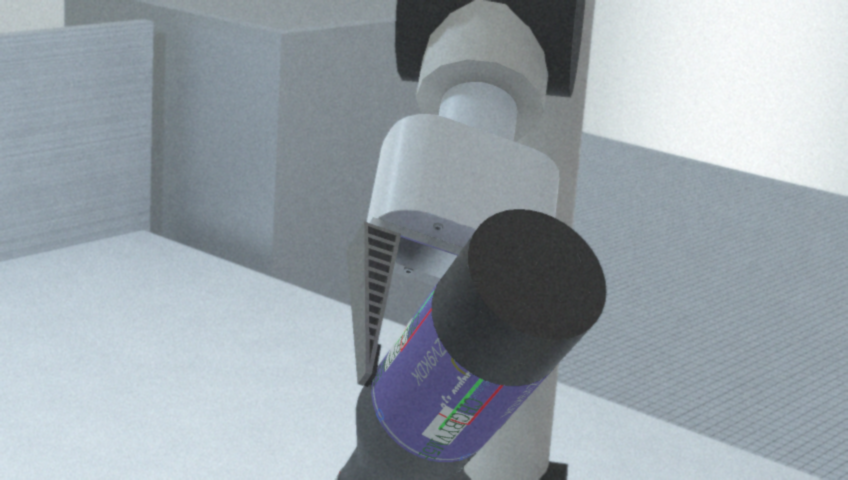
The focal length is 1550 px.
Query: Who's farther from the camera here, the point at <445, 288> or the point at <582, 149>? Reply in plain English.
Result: The point at <582, 149> is more distant.
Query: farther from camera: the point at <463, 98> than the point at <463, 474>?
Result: no
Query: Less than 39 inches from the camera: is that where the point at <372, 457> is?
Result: yes
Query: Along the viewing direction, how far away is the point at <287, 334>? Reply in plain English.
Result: It's 71.4 inches away.
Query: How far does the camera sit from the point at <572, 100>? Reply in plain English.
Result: About 42.1 inches from the camera.
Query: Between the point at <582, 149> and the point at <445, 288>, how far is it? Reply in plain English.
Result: Estimated: 216.9 inches.
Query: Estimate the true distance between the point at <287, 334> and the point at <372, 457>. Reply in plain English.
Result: About 44.1 inches apart.
